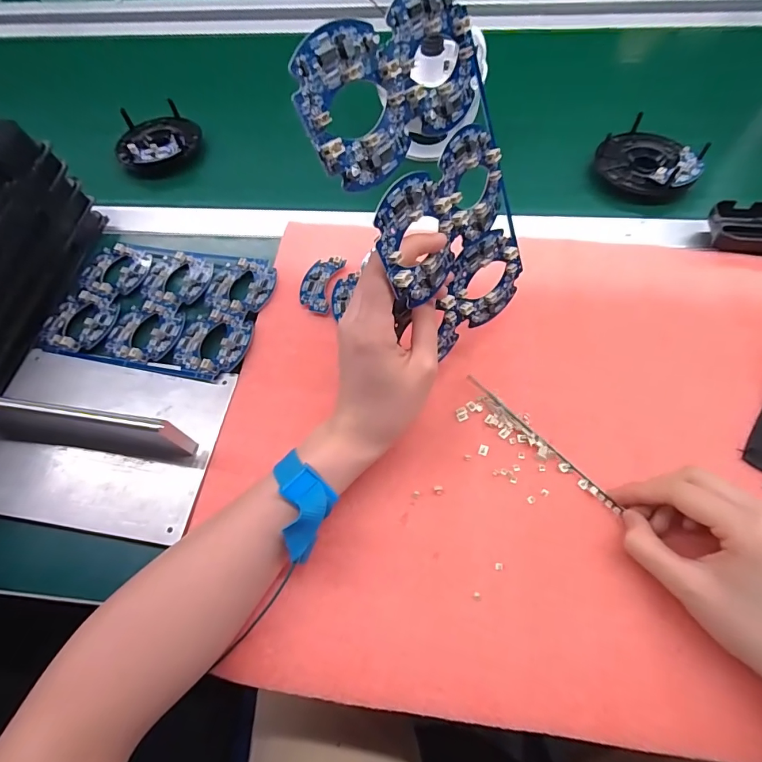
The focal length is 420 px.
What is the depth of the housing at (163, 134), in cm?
50.7
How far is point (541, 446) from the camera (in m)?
0.309
